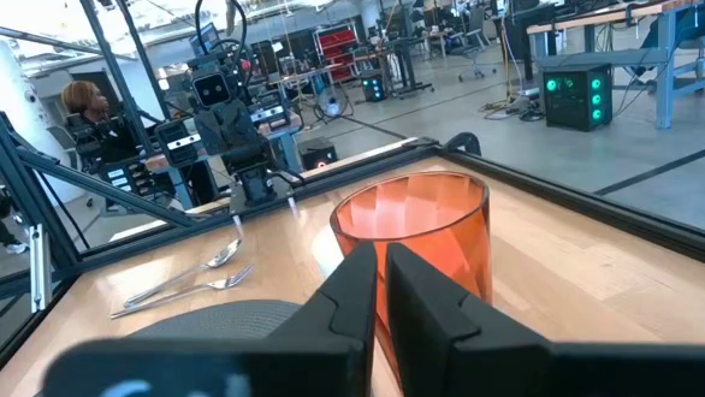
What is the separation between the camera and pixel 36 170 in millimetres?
715

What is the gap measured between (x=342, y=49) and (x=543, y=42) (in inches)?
90.18

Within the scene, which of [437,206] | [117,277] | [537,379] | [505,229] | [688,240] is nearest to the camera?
[537,379]

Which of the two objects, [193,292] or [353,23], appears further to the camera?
[353,23]

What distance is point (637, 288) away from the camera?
1.154ft

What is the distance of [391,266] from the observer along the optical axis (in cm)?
9.6

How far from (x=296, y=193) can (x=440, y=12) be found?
468.8 cm

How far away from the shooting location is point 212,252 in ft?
2.27

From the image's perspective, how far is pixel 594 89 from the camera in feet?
9.36

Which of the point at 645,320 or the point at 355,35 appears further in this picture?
the point at 355,35

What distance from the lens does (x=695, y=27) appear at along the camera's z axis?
267.9cm

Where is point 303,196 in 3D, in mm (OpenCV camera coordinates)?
(-103, -4, 822)

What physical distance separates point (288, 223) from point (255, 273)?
6.48 inches

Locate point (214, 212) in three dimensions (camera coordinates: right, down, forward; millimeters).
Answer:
(-296, 30, 830)

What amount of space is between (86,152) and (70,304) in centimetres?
205.8

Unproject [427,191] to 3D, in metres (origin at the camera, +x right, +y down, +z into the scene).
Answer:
(0.048, -0.004, 0.250)

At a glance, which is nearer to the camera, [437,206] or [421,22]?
[437,206]

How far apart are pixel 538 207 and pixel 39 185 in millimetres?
860

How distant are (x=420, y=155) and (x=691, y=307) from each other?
58.2 centimetres

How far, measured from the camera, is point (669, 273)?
14.11 inches

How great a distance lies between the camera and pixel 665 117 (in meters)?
2.66

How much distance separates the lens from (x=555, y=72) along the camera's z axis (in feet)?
10.10

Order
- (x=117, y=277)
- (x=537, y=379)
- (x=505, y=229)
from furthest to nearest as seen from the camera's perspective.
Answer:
1. (x=117, y=277)
2. (x=505, y=229)
3. (x=537, y=379)
